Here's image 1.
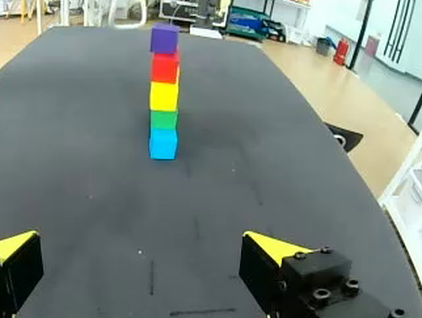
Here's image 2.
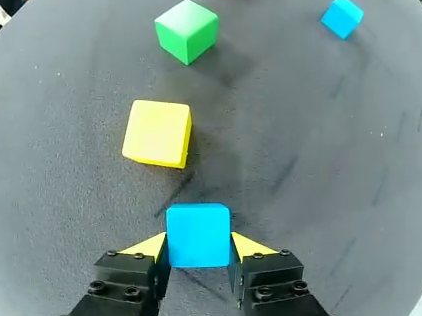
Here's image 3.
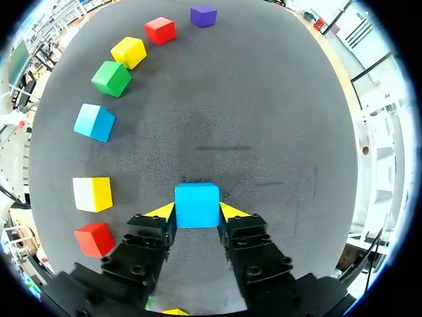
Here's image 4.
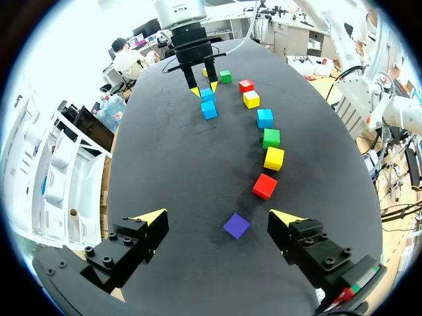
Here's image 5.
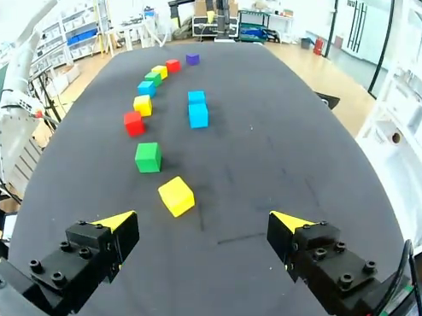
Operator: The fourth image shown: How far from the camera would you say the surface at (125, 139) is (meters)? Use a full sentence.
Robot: The distance from the camera to the surface at (125, 139) comes out to 0.370m.
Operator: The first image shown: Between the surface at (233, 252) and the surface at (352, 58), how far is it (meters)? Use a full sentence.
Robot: The surface at (352, 58) and the surface at (233, 252) are 4.515m apart.
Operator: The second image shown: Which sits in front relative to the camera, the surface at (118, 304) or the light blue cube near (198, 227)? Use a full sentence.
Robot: Of the two, the surface at (118, 304) and the light blue cube near (198, 227), the one nearest the camera is the surface at (118, 304).
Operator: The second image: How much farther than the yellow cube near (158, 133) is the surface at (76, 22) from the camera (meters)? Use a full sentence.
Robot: Measured from the camera, the surface at (76, 22) sits behind the yellow cube near (158, 133) by 0.044m.
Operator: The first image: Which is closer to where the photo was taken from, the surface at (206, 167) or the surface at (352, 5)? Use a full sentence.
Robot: Weighing the surface at (206, 167) against the surface at (352, 5) for camera distance, the nearer is the surface at (206, 167).
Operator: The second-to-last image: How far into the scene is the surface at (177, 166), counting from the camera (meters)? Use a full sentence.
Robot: The distance from the camera to the surface at (177, 166) comes out to 0.289m.
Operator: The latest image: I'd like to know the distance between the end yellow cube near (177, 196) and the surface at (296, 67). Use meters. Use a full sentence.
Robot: From the end yellow cube near (177, 196) to the surface at (296, 67) it is 3.088m.
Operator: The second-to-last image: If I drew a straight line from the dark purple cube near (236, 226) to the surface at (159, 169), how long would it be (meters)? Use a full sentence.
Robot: The distance of the dark purple cube near (236, 226) from the surface at (159, 169) is about 0.206m.
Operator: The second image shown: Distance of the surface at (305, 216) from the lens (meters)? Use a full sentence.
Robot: The camera sees the surface at (305, 216) at a depth of 0.125m.
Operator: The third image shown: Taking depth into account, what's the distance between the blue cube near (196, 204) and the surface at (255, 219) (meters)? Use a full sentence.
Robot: The surface at (255, 219) lies at a distance from the blue cube near (196, 204) of about 0.039m.
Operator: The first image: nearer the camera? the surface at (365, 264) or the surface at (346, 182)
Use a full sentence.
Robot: Weighing the surface at (365, 264) against the surface at (346, 182) for camera distance, the nearer is the surface at (365, 264).
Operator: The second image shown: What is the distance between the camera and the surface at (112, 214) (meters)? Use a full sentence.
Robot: The camera is separated from the surface at (112, 214) by 0.121m.
